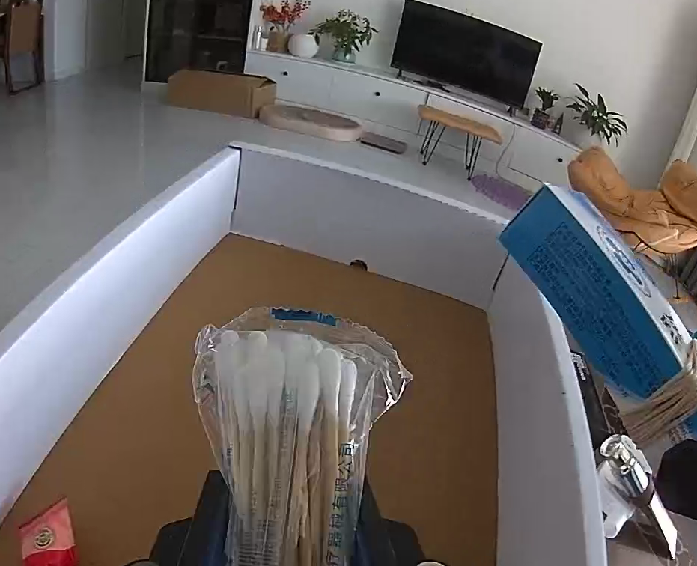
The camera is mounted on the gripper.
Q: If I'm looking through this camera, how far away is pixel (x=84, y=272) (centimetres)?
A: 23.8 cm
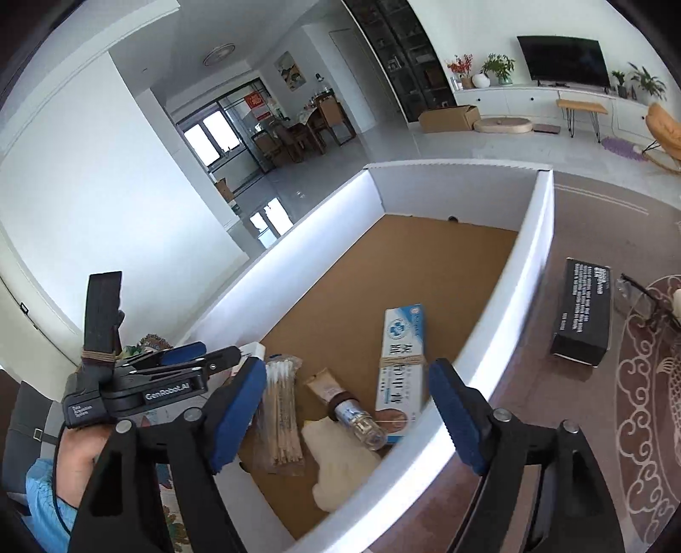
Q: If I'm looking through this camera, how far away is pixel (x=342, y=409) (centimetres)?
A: 20.3 cm
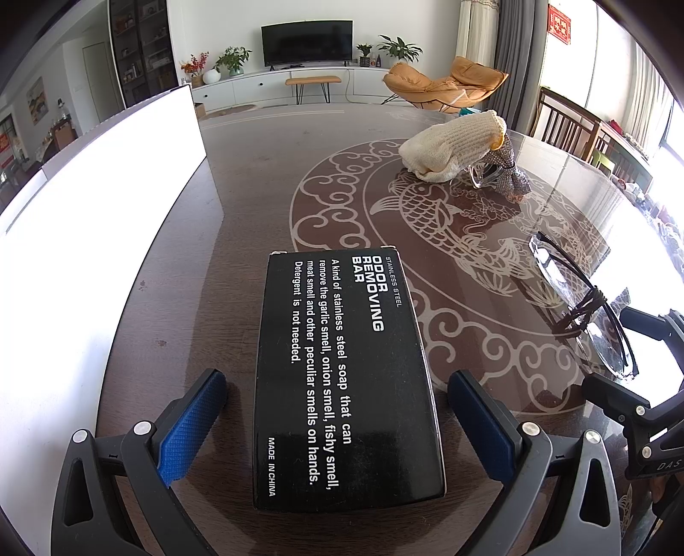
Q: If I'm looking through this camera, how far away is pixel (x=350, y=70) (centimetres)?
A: 182.0 cm
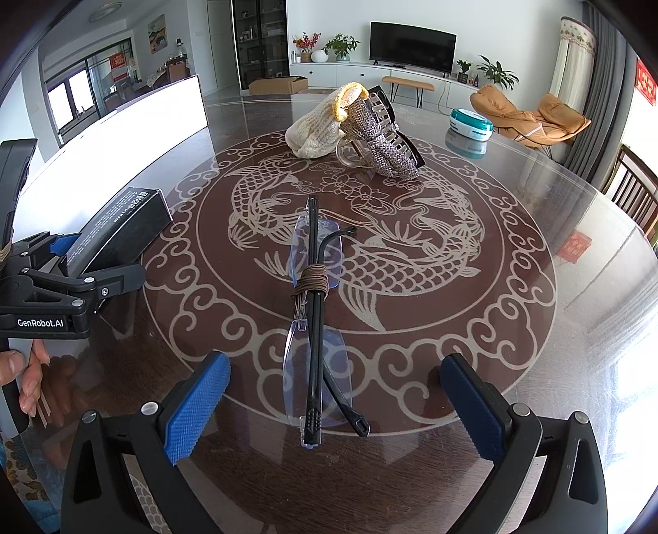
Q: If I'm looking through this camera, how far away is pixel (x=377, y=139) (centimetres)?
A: 17.9 cm
